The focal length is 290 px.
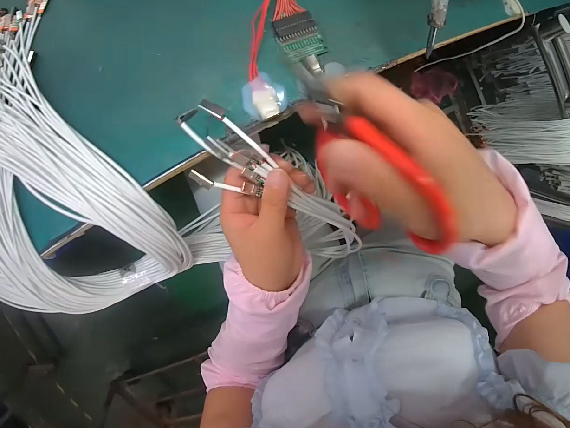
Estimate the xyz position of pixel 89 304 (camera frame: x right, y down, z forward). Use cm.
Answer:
(-25.9, 13.0, 30.3)

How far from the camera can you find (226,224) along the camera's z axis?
0.227m

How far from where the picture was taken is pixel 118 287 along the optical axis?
1.082 feet

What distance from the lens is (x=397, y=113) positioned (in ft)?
0.369

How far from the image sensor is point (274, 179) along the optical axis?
0.211 m

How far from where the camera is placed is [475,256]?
15.4 cm

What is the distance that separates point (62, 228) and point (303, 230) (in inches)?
12.03

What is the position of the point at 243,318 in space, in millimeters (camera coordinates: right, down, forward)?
(-39, 103, 264)

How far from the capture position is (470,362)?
182 millimetres

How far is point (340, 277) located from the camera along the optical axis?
14.48 inches

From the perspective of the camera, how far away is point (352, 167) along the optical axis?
0.116 metres

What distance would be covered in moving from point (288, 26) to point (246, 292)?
0.741 feet

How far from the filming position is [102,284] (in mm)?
318

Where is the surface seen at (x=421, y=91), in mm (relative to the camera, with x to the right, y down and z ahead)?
(500, -431, 878)
